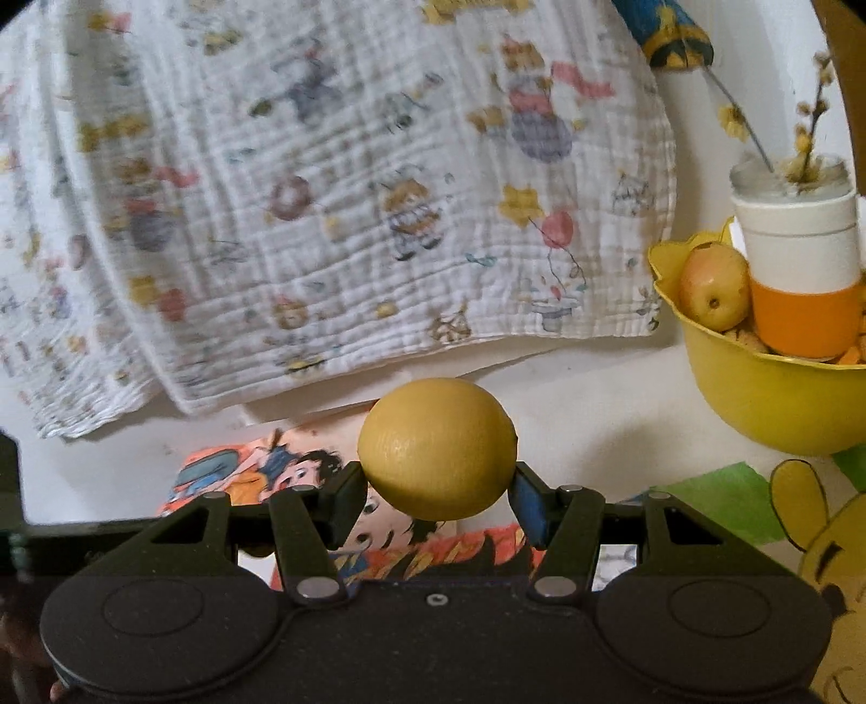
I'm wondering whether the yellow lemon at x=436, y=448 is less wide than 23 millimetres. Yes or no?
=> no
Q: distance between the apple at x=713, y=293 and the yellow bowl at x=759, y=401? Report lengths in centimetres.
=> around 7.4 centimetres
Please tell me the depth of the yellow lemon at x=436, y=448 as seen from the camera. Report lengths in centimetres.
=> around 11.7 centimetres
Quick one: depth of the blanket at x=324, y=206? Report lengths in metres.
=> around 0.264 metres
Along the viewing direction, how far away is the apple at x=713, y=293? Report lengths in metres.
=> around 0.204 metres
